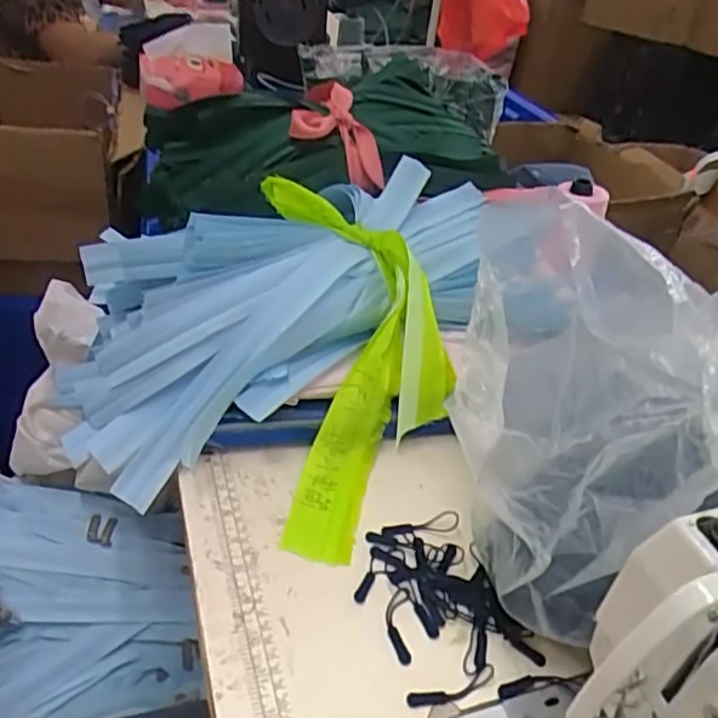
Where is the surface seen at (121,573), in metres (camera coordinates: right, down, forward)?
(-0.239, 0.216, 0.681)

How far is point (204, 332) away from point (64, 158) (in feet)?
1.845

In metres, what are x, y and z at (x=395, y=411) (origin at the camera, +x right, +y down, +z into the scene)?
(0.032, 0.045, 0.579)

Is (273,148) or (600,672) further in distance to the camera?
(273,148)

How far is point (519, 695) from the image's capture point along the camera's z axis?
435 mm

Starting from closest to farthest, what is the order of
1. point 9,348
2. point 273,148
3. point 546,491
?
point 546,491 → point 273,148 → point 9,348

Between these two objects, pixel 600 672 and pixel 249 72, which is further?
pixel 249 72

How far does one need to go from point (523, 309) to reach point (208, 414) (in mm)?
295

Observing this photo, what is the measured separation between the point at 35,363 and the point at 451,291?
726mm

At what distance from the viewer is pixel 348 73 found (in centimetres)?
90.3

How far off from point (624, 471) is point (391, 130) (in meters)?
0.464

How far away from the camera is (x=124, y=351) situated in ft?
1.684

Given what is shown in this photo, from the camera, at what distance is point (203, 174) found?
0.680m

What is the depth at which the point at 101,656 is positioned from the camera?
65.2 centimetres

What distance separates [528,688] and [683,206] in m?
1.115

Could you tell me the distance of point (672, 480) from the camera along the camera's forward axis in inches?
12.50

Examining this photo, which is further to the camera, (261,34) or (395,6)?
(395,6)

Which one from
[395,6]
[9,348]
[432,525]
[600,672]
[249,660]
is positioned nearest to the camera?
[600,672]

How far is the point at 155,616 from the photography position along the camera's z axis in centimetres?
66.7

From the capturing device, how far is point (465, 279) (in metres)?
0.604

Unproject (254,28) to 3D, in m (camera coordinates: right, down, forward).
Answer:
(-0.165, -0.520, 1.064)

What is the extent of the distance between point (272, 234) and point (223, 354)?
0.108 metres

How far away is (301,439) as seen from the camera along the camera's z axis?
0.572 meters
